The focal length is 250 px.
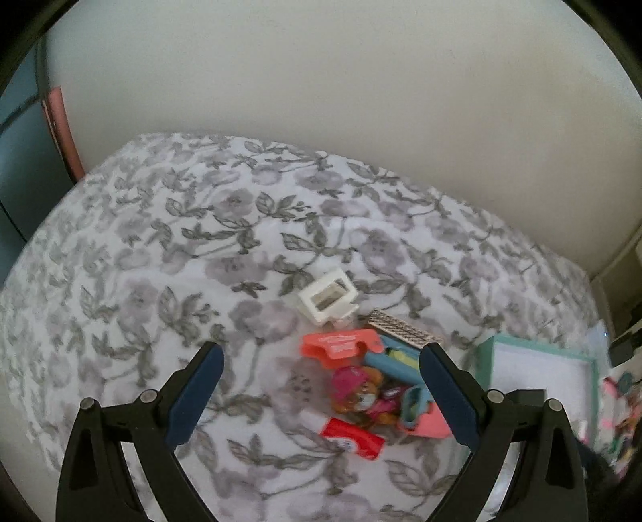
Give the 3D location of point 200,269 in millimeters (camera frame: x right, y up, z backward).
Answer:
(-133, 7, -252)

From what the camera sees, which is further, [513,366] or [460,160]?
[460,160]

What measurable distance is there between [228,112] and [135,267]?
0.389 meters

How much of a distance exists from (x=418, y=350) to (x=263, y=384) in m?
0.147

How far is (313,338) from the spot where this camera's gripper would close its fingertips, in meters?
0.077

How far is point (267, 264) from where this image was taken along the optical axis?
0.874 ft

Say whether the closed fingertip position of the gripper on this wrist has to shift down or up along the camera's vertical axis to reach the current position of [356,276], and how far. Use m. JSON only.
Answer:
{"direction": "up", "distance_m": 0.034}

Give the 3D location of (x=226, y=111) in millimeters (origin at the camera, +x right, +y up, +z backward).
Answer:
(-206, 362, -425)

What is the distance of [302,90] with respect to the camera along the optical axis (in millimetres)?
362

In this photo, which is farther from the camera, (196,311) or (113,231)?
(113,231)

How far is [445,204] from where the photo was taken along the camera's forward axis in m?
0.367

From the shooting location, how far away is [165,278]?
25.1cm

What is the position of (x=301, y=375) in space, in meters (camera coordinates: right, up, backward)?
(-0.017, -0.090, -0.211)

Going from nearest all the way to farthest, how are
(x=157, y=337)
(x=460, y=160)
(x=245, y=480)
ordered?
(x=245, y=480)
(x=157, y=337)
(x=460, y=160)

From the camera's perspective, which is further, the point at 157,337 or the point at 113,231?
the point at 113,231

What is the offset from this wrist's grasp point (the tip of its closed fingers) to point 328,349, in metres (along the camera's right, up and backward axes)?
(0.007, -0.026, -0.068)

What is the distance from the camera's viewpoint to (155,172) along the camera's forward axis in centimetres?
37.3

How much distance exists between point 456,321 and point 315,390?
174 mm

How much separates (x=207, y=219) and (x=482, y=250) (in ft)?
1.323

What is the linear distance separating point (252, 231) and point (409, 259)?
0.650 ft

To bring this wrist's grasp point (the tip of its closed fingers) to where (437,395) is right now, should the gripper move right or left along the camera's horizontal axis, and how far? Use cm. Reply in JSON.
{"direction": "right", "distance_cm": 5.0}

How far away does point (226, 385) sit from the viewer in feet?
0.649

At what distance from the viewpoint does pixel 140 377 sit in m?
0.186

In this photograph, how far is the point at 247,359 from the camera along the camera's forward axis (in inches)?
8.42

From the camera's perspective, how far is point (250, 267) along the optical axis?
26.2 cm

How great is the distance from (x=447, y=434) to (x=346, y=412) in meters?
0.097

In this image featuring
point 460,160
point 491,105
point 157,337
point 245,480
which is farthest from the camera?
point 460,160
